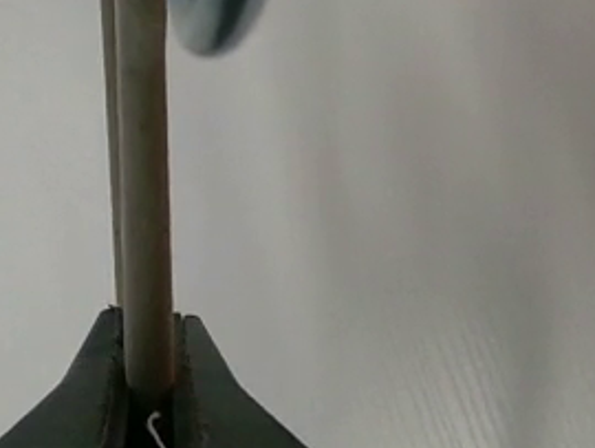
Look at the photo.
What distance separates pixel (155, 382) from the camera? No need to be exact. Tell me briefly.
Estimated at 11 centimetres.
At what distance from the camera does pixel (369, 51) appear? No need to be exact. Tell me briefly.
The depth is 32 centimetres.
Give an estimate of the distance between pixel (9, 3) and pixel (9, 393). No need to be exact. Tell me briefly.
I get 19 centimetres.
